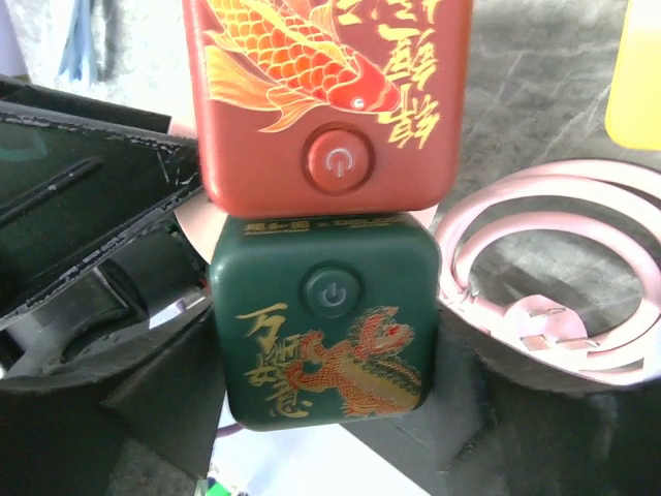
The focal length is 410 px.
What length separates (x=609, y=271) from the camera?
0.167 meters

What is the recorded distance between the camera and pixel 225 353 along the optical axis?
0.098m

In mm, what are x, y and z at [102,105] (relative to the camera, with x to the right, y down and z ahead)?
(-86, -51, 146)

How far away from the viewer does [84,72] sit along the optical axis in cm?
29.9

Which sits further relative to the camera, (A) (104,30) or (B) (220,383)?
(A) (104,30)

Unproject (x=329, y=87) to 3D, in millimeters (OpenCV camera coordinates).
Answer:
(-2, -32, 81)

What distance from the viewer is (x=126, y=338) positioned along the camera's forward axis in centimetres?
28.5

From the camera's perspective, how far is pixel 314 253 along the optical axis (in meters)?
0.091

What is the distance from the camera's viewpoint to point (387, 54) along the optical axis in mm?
79

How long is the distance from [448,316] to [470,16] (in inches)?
2.81

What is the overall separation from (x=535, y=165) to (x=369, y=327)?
0.112 m

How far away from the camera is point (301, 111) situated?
3.26 inches

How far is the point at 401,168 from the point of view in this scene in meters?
0.089

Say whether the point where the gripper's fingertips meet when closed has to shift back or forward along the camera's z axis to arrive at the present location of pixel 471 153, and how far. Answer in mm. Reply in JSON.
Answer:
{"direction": "forward", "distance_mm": 29}

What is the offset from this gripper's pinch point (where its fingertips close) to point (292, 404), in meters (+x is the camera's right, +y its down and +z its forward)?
(-0.006, 0.022, -0.045)

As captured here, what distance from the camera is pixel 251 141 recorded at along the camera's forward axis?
0.276 feet

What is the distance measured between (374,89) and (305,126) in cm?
1.6

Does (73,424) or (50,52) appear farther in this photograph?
(50,52)

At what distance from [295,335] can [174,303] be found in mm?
279

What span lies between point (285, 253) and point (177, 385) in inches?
1.39

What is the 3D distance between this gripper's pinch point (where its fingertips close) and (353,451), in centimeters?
26.9

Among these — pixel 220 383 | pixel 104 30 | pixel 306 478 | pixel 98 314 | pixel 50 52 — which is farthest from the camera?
pixel 306 478

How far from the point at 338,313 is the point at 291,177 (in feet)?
0.109

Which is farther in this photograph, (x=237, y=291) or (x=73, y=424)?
(x=237, y=291)

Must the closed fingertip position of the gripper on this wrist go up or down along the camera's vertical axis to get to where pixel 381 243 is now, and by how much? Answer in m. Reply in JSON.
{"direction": "up", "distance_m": 0.019}

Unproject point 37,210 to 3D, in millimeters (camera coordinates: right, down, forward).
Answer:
(-87, -10, 116)

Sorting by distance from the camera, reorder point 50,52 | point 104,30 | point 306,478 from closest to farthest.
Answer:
point 104,30 < point 50,52 < point 306,478
